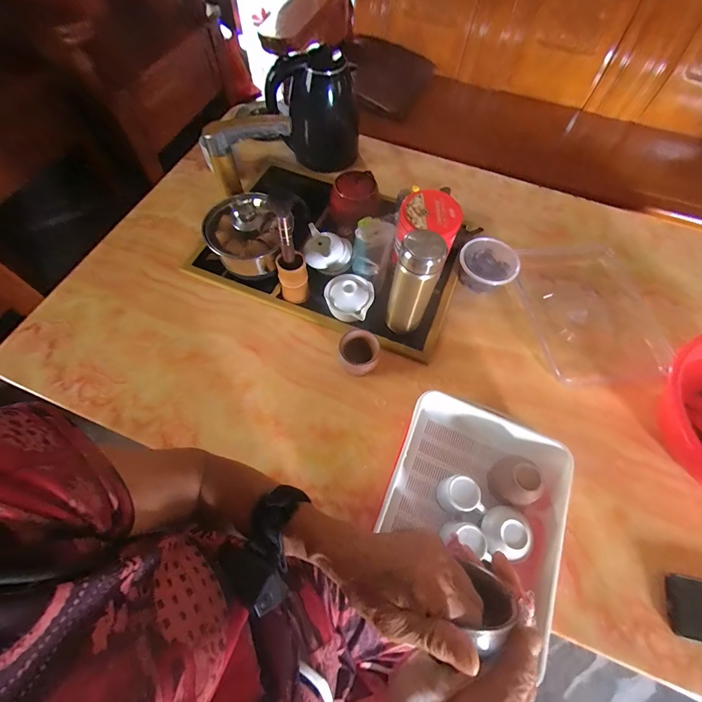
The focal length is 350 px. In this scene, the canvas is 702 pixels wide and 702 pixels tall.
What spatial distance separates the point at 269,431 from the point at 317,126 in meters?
0.63

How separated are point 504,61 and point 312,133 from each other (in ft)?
3.21

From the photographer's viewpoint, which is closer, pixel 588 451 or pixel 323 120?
pixel 588 451

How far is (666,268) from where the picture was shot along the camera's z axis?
736mm

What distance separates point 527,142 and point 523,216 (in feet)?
2.77

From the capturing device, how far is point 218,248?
22.67 inches

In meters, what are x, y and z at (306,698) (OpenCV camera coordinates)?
(-0.043, 0.331, 0.334)

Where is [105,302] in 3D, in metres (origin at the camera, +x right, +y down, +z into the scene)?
(-0.430, -0.085, 0.616)

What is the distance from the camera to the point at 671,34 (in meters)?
1.13

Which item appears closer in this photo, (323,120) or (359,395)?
(359,395)

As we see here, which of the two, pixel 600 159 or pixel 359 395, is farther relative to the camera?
pixel 600 159

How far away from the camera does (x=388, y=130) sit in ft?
3.89

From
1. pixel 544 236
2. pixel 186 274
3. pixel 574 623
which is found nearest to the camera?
pixel 574 623

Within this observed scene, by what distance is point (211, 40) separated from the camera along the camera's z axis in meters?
1.02

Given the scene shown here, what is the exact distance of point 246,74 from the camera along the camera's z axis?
49.84 inches

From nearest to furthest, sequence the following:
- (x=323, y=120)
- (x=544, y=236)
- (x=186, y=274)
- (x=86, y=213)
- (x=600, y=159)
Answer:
1. (x=186, y=274)
2. (x=323, y=120)
3. (x=544, y=236)
4. (x=86, y=213)
5. (x=600, y=159)

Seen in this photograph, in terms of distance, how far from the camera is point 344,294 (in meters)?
0.60

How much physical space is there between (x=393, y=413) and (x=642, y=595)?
1.381 feet

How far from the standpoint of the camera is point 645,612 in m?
0.48

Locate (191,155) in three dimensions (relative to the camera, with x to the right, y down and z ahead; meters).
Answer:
(-0.324, -0.397, 0.715)

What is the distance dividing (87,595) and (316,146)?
0.83 m

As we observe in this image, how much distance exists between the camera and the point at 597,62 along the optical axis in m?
1.23

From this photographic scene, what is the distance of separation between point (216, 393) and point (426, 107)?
119.4cm
